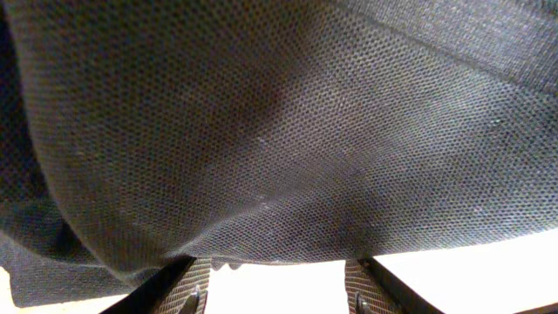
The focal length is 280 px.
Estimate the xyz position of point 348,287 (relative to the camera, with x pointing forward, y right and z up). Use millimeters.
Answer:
(92, 22, -42)

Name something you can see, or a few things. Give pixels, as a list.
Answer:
- mesh cloth (279,131)

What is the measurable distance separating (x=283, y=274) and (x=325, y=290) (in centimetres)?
4.2

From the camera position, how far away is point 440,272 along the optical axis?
0.21 meters

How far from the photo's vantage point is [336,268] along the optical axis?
0.18 metres

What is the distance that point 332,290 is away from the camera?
194 millimetres

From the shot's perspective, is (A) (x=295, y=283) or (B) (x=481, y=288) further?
(B) (x=481, y=288)

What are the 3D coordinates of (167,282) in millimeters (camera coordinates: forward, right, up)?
(66, -26, -29)

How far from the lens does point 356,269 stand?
0.274 ft

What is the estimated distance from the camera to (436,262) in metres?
0.20

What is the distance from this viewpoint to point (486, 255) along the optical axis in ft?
0.69

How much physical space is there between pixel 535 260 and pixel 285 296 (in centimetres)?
21.8

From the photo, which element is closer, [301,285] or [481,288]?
[301,285]

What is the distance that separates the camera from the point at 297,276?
0.17 m

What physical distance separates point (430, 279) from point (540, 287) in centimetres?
16.1

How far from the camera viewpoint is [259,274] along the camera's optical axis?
0.540ft

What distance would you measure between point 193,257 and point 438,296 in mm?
245
